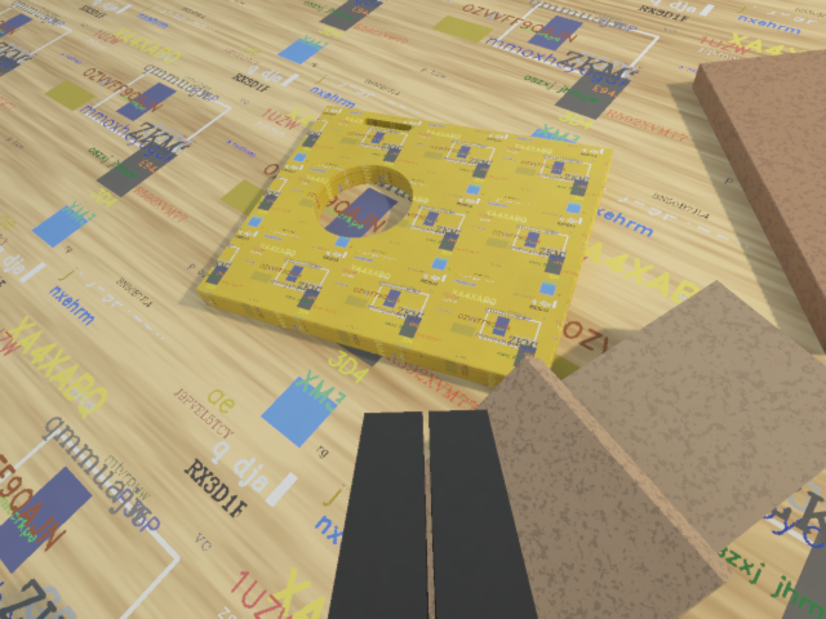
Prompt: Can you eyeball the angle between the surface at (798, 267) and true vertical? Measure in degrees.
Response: 0

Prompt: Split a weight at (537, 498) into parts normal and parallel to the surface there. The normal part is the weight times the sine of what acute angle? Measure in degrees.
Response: 53

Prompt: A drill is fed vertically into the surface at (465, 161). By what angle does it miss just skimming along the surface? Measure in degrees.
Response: 90

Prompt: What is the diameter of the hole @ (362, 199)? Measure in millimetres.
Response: 53

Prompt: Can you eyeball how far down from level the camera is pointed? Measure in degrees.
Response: 54

